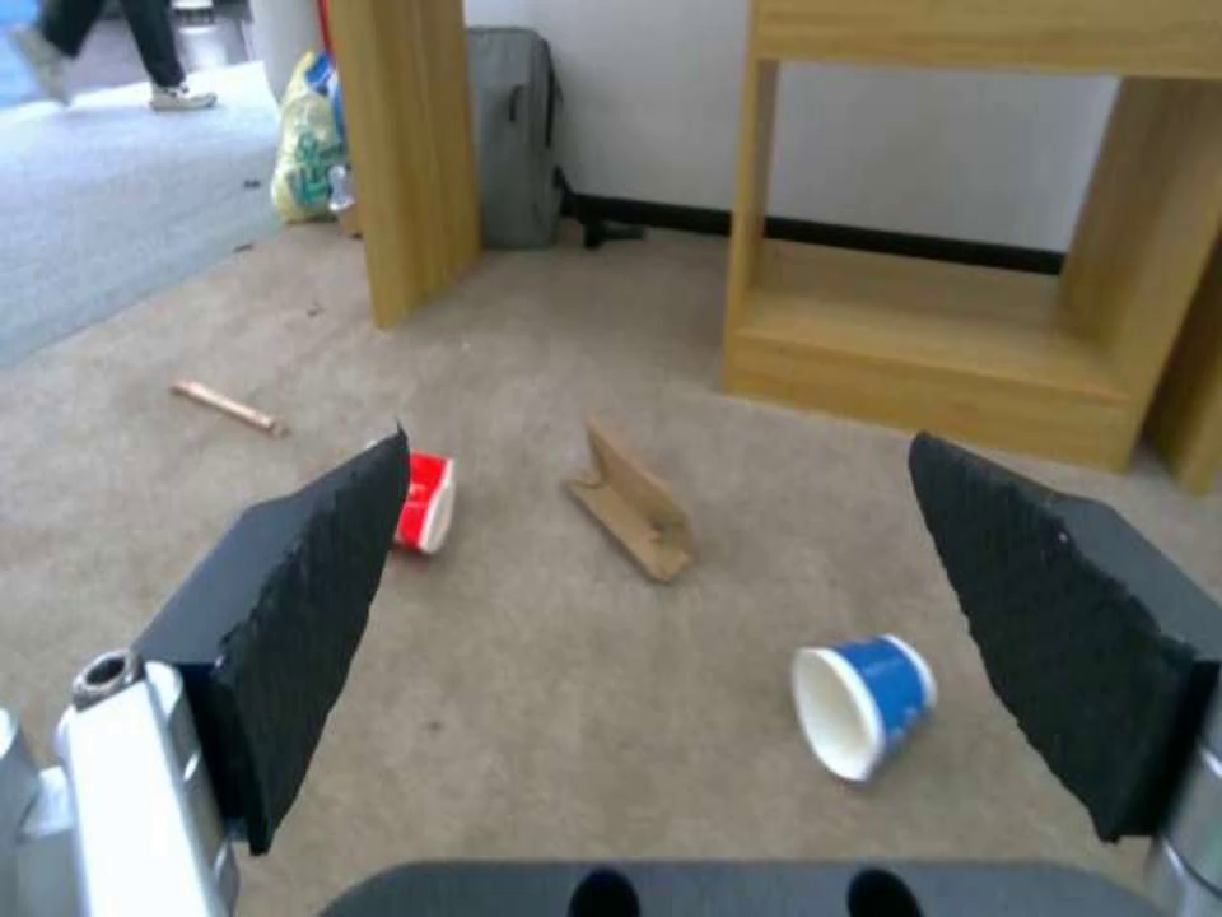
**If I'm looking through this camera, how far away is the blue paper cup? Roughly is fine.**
0.53 metres from the camera.

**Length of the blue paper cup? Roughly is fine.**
0.13 metres.

